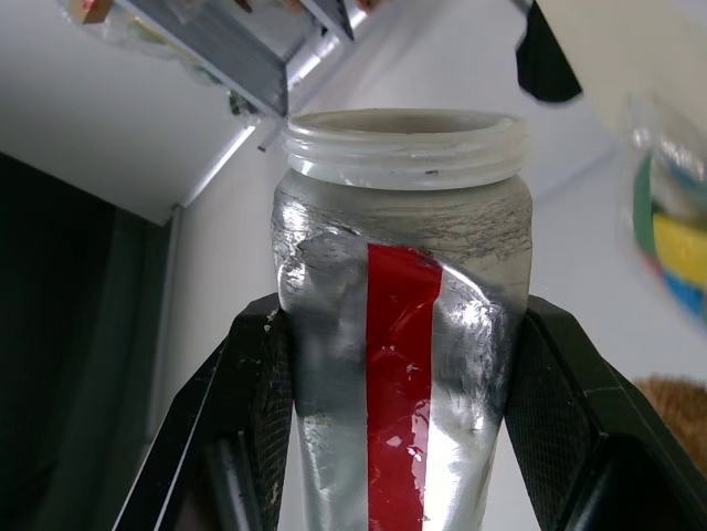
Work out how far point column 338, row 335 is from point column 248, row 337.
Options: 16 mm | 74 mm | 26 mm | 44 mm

16 mm

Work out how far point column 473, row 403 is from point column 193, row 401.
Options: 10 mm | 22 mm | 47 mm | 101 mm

47 mm

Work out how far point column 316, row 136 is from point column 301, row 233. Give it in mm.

16 mm

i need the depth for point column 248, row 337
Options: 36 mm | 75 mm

75 mm

